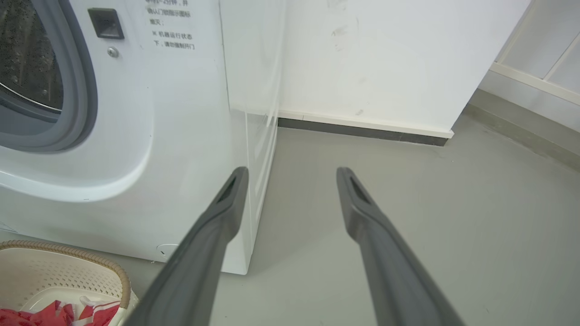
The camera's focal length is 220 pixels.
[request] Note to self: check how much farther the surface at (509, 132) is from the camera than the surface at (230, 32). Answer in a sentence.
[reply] Depth difference is 85.2 cm.
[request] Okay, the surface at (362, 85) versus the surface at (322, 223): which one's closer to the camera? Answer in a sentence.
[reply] The surface at (322, 223) is closest.
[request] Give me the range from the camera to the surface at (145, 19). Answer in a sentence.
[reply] The depth is 15.2 cm.
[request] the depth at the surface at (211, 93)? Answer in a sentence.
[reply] The surface at (211, 93) sits about 18.7 cm away.
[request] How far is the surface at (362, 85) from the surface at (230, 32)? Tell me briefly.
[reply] 70.3 cm or so.
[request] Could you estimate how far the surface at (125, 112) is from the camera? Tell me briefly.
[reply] About 23.5 cm.
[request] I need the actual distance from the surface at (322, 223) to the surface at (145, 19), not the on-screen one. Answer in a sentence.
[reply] That's roughly 57.3 cm.
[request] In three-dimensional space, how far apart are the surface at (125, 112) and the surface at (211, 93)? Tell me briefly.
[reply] Around 12.0 cm.
